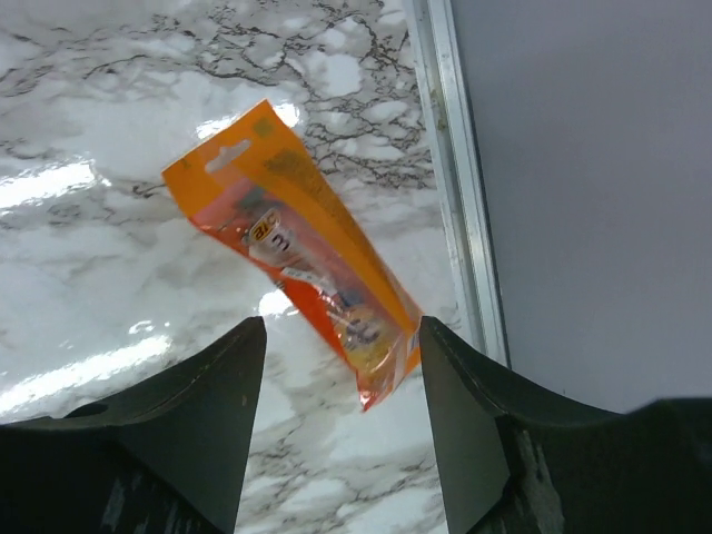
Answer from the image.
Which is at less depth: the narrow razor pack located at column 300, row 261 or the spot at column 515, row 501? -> the spot at column 515, row 501
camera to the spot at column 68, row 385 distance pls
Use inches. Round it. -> 9 in
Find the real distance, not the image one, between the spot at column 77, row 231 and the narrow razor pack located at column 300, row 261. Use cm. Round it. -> 11 cm
